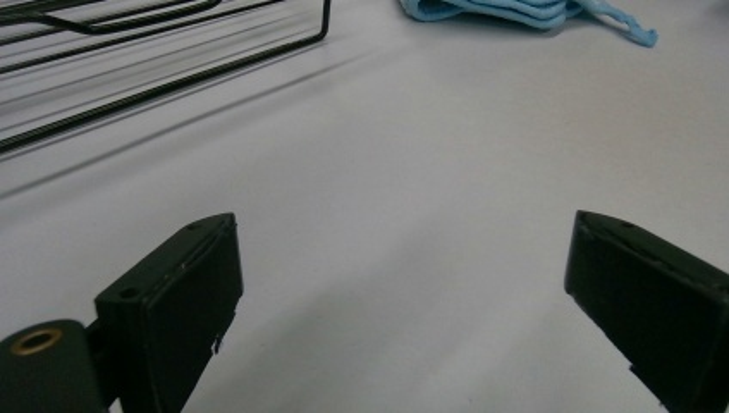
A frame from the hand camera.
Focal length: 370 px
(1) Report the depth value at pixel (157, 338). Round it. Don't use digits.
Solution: six centimetres
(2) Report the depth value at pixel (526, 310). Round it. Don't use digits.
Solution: fourteen centimetres
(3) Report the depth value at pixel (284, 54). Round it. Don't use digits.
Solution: twenty-two centimetres
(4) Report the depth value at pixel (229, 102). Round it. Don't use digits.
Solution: nineteen centimetres
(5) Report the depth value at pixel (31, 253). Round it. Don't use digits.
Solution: thirteen centimetres
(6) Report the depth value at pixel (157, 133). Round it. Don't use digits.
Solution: seventeen centimetres
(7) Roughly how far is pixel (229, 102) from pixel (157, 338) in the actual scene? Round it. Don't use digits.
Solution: fifteen centimetres
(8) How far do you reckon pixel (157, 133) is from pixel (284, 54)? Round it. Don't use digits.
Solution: nine centimetres
